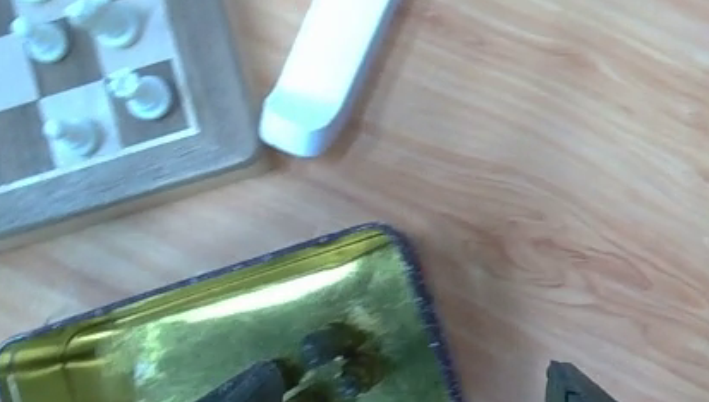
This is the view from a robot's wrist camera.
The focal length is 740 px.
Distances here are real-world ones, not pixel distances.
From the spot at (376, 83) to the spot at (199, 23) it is 0.078 m.
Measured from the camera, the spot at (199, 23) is 0.329 m away.
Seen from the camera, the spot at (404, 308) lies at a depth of 0.320 m.
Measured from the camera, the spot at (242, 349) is 0.332 m away.
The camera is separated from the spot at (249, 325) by 0.333 m.
